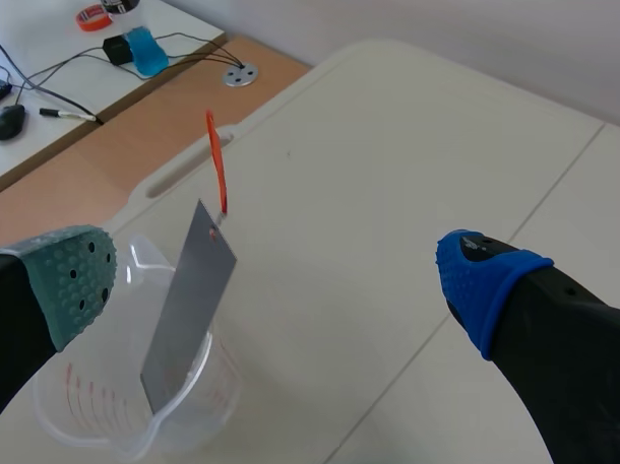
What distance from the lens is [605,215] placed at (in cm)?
30.3

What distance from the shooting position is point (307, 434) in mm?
247

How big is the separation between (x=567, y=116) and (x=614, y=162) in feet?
0.20

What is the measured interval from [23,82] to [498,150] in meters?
0.99

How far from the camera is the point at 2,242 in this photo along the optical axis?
2.128 feet

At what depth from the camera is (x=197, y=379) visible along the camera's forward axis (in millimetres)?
184

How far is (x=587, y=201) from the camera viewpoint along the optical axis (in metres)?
0.31

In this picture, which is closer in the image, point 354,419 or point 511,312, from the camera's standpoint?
point 511,312

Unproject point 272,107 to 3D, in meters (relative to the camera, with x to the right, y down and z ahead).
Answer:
(-0.039, -0.130, 0.416)

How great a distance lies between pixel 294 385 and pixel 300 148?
0.22 meters

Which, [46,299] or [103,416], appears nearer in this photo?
[46,299]

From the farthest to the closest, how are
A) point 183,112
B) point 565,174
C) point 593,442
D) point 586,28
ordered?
point 183,112, point 586,28, point 565,174, point 593,442

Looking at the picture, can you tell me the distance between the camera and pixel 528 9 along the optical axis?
0.46 meters

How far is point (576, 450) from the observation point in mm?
67

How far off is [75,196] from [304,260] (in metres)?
0.55

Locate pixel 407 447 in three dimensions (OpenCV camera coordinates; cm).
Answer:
(5.8, 13.0, 23.7)

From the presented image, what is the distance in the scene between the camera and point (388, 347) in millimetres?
270
